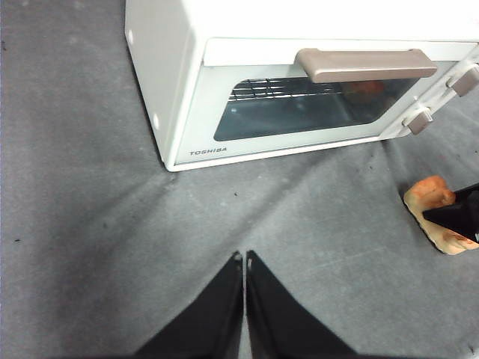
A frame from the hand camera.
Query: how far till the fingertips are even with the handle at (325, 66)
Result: 16.0 cm.
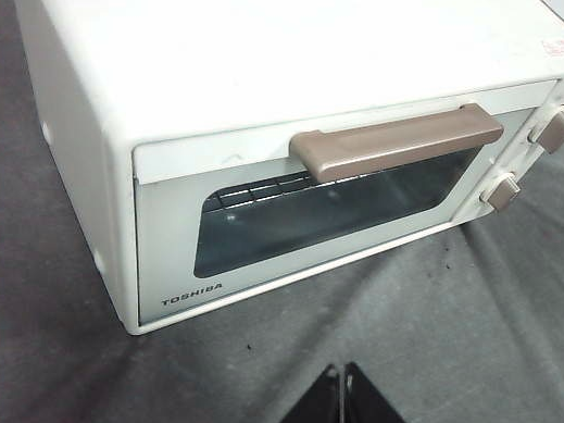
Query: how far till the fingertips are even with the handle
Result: 14.9 cm.
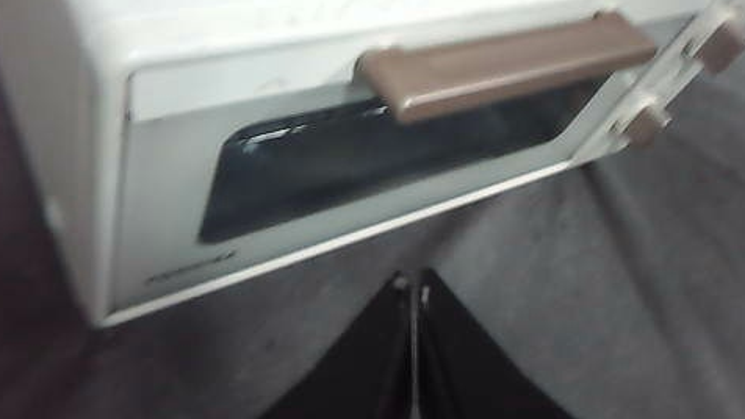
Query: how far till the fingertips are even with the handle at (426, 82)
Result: 12.5 cm.
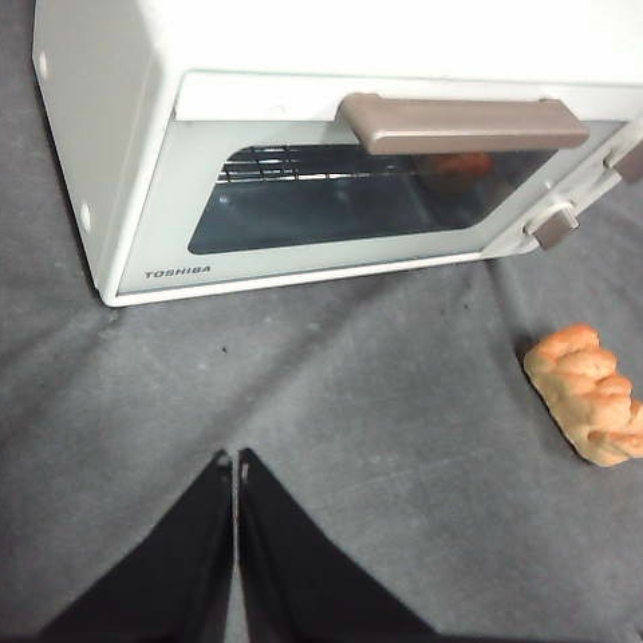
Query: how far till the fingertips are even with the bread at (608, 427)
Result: 26.4 cm.
